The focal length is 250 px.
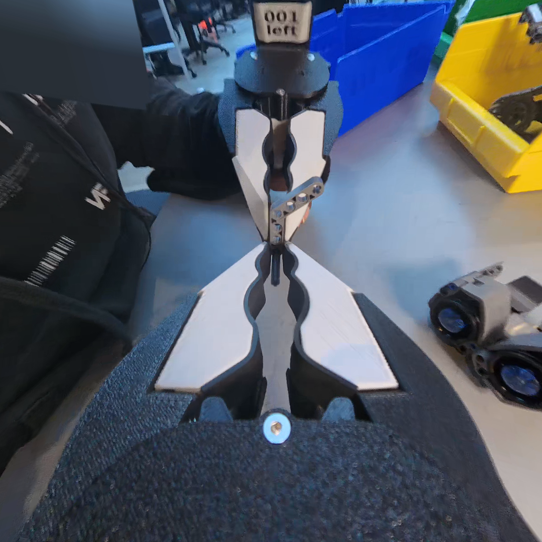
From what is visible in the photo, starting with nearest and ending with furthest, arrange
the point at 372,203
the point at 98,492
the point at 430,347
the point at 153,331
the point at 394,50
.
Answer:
the point at 98,492 → the point at 153,331 → the point at 430,347 → the point at 372,203 → the point at 394,50

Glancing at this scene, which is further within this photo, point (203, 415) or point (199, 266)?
point (199, 266)

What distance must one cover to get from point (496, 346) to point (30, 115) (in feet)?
1.191

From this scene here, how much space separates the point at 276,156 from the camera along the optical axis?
8.69 inches

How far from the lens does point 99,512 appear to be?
4.2 centimetres

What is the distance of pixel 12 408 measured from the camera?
173 mm

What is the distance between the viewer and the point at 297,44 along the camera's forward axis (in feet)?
0.617

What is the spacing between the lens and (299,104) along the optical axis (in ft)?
0.596

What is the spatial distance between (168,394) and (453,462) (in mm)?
64

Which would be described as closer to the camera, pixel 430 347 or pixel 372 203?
pixel 430 347

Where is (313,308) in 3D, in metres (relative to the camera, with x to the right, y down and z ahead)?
(0.015, 0.013, 0.088)

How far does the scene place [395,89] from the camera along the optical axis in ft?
1.315

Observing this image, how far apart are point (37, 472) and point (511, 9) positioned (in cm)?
77.9

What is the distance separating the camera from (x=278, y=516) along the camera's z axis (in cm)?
4.1

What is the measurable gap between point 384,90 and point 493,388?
1.430 ft

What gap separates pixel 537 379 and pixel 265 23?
0.278 meters

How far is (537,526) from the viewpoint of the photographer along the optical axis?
11.9 cm

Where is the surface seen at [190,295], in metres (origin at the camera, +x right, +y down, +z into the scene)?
(-0.078, 0.024, 0.246)

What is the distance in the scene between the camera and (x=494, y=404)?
0.493ft

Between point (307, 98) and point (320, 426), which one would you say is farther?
point (307, 98)

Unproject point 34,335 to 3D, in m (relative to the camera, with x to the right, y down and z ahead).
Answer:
(-0.161, 0.044, 0.175)

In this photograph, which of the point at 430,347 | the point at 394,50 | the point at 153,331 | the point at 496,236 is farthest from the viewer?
the point at 394,50

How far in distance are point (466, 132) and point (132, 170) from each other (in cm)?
51.8
